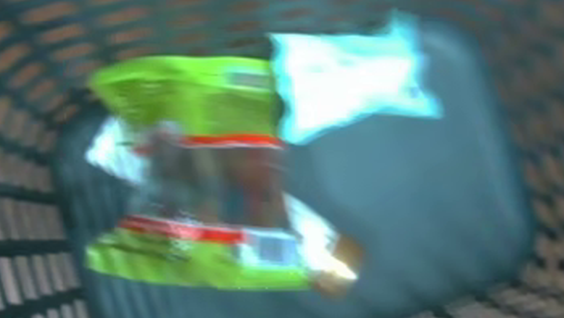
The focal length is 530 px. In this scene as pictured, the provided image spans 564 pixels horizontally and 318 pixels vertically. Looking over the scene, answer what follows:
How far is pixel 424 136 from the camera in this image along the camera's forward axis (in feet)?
1.445

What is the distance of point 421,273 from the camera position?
417mm

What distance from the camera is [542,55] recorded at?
38.4cm

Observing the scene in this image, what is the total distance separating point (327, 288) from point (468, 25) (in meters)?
0.242

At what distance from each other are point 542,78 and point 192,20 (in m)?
0.253

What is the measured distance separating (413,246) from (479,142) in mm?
105

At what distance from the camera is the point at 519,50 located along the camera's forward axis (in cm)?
40.5

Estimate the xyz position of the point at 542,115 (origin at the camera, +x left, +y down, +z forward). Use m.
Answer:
(-0.195, -0.032, 0.399)

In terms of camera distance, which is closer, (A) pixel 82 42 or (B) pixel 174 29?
(A) pixel 82 42

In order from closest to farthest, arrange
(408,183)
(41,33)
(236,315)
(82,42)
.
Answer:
(41,33)
(82,42)
(236,315)
(408,183)

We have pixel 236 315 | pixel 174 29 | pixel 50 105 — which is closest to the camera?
pixel 174 29

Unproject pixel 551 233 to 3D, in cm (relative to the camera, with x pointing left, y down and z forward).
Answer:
(-21.0, 5.8, 40.6)

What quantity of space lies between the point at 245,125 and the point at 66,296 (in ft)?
0.556

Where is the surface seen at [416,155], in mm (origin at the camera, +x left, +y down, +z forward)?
(-111, -2, 436)

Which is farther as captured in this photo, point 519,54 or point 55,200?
point 519,54

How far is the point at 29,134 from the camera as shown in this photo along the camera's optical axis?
0.345 metres

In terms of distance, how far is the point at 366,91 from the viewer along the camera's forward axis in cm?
41.6

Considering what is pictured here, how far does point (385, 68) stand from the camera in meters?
0.424

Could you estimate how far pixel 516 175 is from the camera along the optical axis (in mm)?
436

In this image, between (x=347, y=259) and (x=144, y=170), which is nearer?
(x=144, y=170)

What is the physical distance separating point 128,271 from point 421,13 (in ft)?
0.971

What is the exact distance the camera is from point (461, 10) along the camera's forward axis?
42.5 cm

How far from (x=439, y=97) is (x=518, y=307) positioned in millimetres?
181
